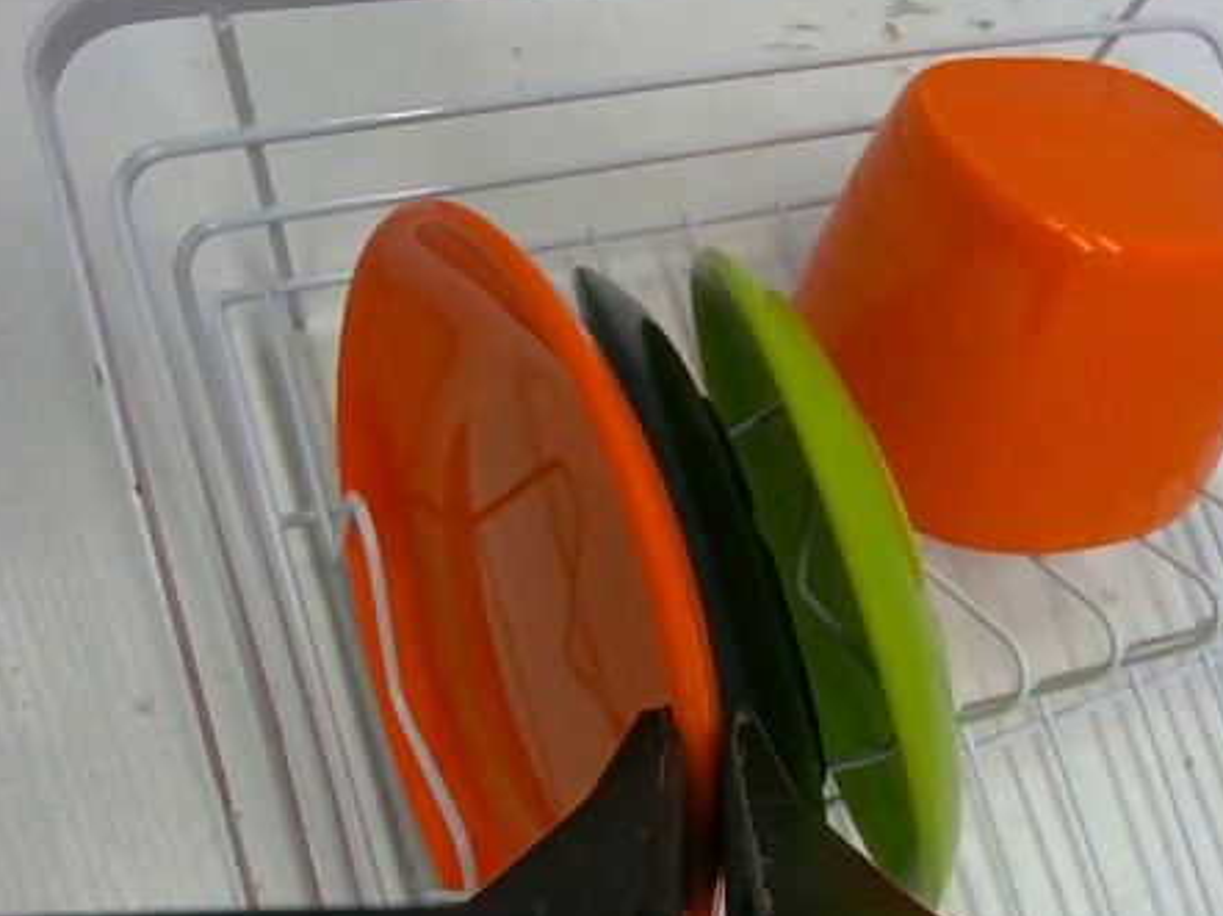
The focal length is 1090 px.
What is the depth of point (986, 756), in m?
0.325
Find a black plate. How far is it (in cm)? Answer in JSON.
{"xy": [762, 679], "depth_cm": 18.3}
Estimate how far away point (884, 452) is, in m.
0.250
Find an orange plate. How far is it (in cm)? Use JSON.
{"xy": [549, 612], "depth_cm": 18.9}
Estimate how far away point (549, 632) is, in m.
0.191
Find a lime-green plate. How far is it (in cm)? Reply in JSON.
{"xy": [776, 383], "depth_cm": 23.9}
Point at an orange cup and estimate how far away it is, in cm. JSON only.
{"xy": [1047, 278], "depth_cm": 21.6}
